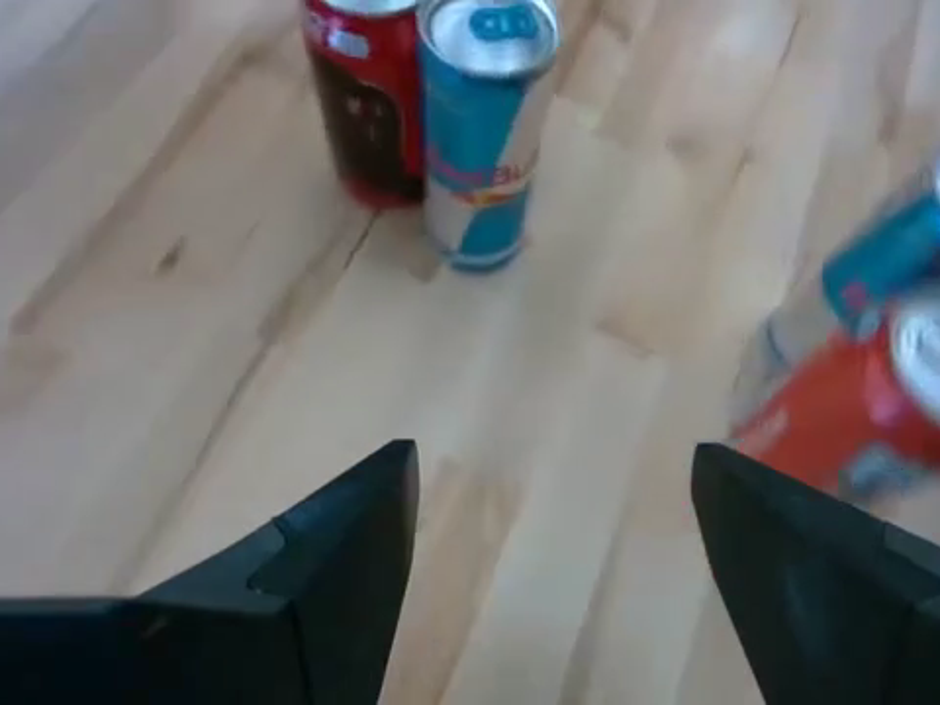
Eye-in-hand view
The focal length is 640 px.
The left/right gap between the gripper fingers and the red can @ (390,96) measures 57 mm to the left.
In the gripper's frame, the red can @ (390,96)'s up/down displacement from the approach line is 68 mm up.
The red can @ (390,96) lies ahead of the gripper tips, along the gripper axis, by 195 mm.
